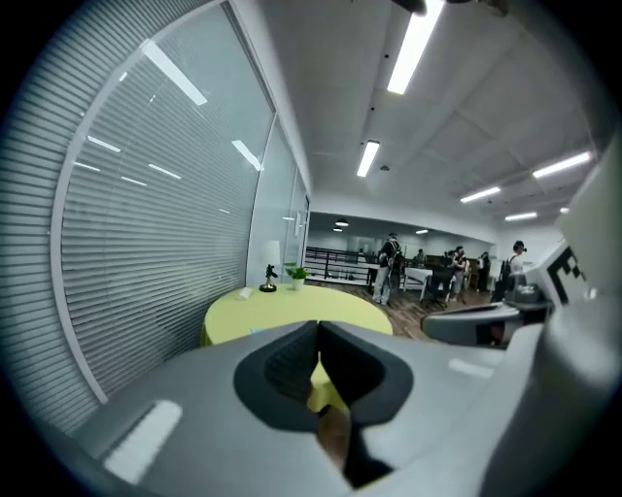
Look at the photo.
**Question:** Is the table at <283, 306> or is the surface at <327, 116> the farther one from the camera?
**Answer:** The surface at <327, 116> is the more distant one.

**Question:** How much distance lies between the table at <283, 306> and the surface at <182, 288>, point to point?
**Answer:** About 21.3 inches, straight-line.

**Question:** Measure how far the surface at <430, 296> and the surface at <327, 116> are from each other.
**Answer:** The distance is about 180.2 inches.

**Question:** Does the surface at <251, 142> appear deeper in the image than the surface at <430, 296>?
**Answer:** No

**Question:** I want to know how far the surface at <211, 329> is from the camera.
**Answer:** Roughly 18.8 inches from the viewpoint.

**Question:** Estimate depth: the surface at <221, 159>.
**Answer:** About 26.0 inches from the camera.

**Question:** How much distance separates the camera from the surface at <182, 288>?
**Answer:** Around 21.1 inches.

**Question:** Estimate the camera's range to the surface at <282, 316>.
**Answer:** 27.0 inches.

